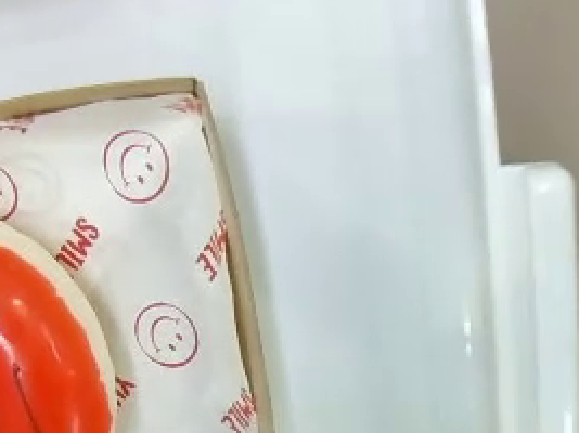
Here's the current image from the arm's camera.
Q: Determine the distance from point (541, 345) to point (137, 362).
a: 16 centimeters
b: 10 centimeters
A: b
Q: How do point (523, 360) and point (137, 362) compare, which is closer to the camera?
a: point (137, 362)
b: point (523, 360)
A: b
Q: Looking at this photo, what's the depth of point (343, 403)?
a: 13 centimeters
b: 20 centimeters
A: b
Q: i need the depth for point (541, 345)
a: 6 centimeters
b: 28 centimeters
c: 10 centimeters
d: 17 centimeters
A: d
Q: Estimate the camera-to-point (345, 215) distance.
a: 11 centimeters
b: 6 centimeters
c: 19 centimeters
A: c
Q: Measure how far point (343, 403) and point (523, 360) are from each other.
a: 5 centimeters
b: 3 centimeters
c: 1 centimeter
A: a
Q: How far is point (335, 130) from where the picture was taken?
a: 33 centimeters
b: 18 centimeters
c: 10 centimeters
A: b
